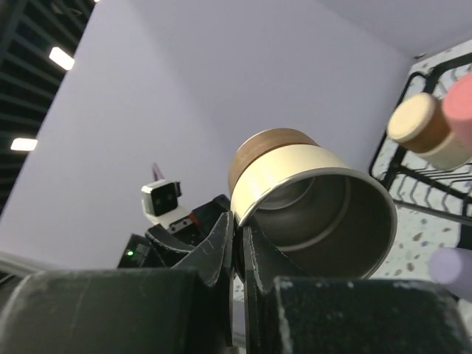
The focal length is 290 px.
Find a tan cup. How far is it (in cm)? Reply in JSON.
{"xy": [327, 214], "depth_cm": 17.8}
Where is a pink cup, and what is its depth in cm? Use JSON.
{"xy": [458, 99], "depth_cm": 26.0}
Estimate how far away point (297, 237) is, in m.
0.18
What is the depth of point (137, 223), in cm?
83.3
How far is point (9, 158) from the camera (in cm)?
273.0
